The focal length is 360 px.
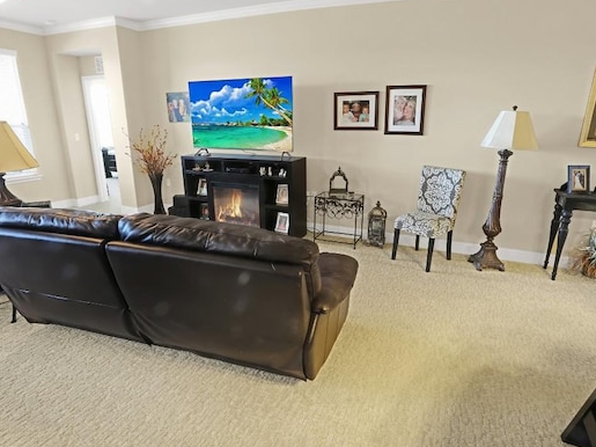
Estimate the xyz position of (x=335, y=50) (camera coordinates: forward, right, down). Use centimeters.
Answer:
(387, 40, -186)

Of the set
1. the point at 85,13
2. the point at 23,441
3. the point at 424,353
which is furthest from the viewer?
the point at 85,13

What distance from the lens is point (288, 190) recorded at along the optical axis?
408 cm

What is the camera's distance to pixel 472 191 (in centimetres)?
367

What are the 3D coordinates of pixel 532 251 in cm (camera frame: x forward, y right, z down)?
(357, 236, 28)

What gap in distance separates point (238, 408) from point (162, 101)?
4.40 meters

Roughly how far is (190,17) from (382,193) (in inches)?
125

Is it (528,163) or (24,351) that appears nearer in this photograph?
(24,351)

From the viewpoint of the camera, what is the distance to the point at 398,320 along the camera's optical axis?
8.48 ft

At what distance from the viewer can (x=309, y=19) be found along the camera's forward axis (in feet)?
12.8

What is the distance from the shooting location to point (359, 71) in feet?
12.6

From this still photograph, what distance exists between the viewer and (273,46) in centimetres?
416

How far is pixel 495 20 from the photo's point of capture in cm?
322

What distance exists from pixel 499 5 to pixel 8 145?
162 inches

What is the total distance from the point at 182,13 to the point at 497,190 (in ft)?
13.3

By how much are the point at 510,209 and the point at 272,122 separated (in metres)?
2.69

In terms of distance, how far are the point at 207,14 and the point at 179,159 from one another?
6.17 ft

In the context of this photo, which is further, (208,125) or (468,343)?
(208,125)

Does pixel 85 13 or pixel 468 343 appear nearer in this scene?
pixel 468 343

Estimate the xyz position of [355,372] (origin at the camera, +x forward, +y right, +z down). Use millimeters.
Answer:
(2043, 330, 843)

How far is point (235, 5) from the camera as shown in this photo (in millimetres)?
4046

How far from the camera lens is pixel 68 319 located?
7.58ft

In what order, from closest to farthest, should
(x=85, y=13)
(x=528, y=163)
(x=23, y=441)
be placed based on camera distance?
(x=23, y=441), (x=528, y=163), (x=85, y=13)
